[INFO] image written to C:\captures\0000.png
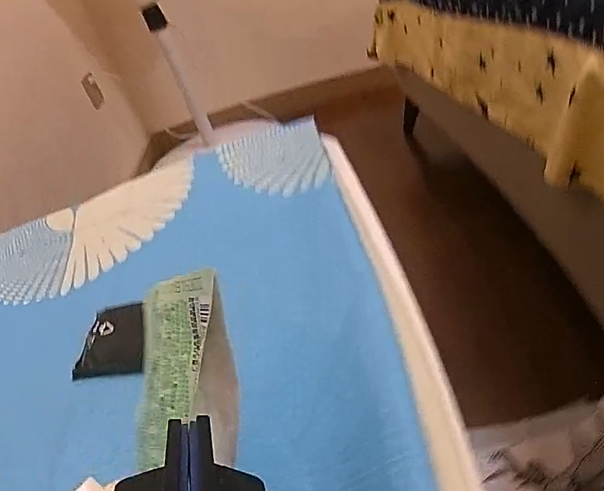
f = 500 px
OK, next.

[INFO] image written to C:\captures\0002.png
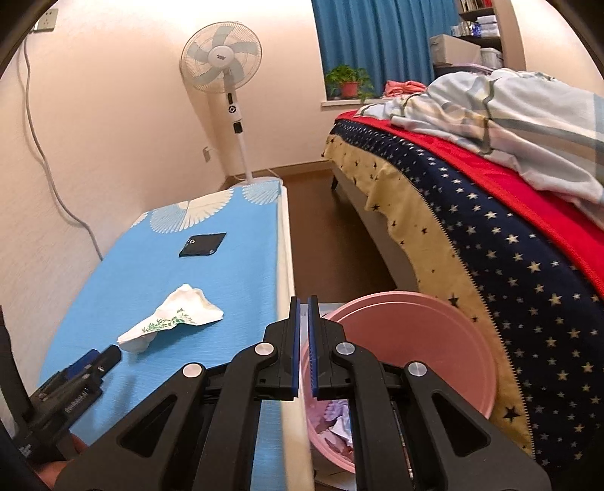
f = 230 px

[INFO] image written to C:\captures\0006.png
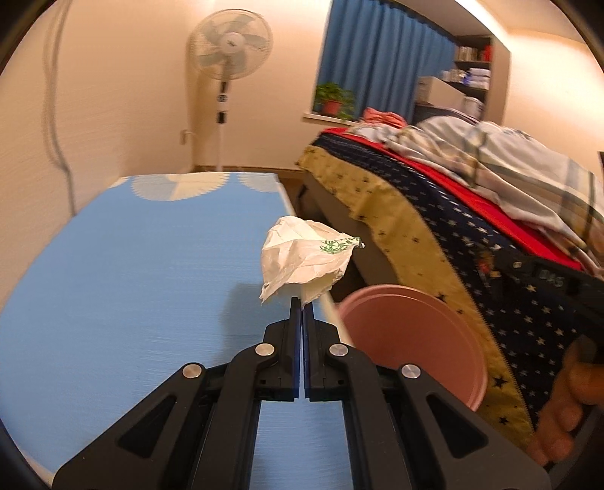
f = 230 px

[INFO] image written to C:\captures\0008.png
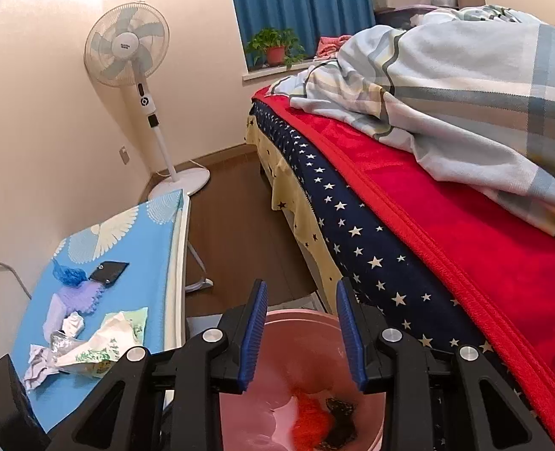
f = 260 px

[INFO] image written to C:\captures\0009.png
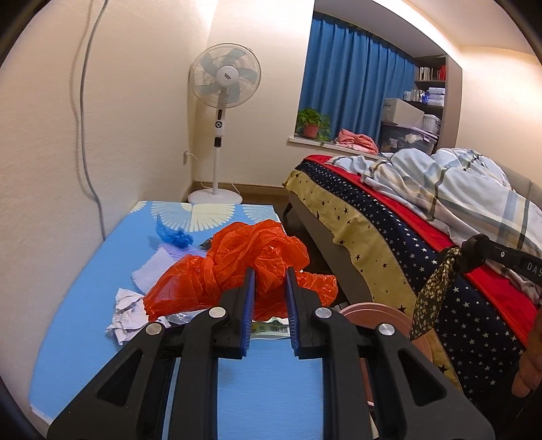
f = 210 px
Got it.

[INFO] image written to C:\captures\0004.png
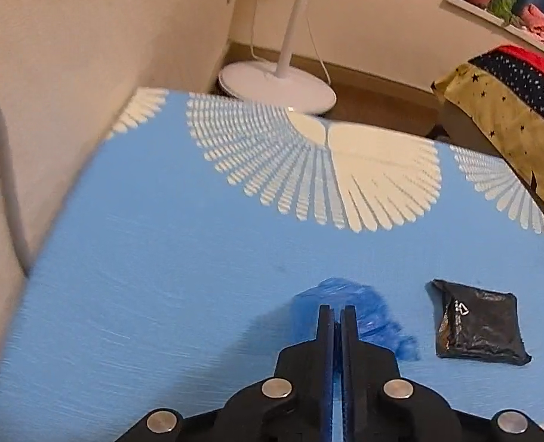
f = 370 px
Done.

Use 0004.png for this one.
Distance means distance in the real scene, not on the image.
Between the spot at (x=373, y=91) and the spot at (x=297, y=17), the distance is 20.6 inches.
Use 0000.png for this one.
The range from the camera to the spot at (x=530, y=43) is 18.1 inches.
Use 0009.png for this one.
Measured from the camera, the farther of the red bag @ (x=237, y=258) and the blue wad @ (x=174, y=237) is the blue wad.
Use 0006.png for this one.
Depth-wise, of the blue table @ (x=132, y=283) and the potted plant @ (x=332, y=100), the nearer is the blue table.
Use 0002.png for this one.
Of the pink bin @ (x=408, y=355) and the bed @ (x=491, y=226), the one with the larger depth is the pink bin.
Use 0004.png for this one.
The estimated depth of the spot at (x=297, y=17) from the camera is 39.9 inches.
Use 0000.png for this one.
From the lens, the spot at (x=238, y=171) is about 17.9 inches away.
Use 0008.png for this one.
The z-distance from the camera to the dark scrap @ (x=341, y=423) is 14.6 inches.
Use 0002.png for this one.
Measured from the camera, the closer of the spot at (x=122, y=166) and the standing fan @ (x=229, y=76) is the spot at (x=122, y=166).
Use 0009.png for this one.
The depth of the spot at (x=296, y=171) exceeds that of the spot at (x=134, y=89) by 33.2 inches.
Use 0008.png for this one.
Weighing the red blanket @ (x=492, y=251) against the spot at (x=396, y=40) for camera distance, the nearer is the red blanket @ (x=492, y=251).
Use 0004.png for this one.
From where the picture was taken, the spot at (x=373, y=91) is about 55.0 inches away.
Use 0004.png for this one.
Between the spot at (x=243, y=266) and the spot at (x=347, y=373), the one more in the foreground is the spot at (x=347, y=373).
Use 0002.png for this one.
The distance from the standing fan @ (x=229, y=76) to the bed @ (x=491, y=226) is 52.4 inches.
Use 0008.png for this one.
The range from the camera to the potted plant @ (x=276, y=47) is 58.4 inches.
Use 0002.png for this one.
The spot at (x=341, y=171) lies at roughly 38.0 inches from the camera.
